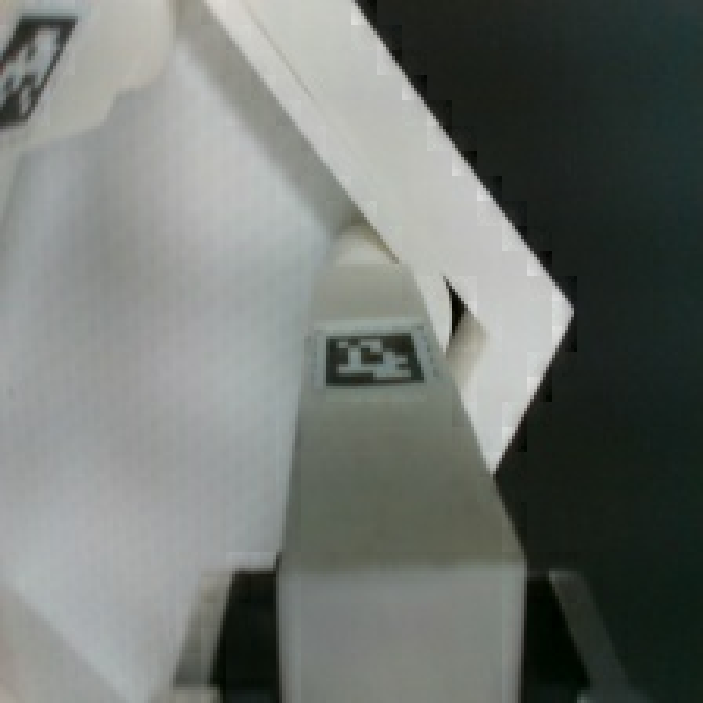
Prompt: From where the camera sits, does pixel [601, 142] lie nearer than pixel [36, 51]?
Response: No.

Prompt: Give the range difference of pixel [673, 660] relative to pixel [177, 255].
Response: 0.031 meters, approximately.

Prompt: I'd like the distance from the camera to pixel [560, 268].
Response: Somewhere near 0.192 meters.

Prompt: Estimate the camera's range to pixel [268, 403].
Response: Depth: 0.201 meters.

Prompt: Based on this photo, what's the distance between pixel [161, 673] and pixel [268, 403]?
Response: ~0.090 meters

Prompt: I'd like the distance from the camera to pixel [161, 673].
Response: It's about 0.224 meters away.

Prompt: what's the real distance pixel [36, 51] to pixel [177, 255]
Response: The distance is about 0.085 meters.

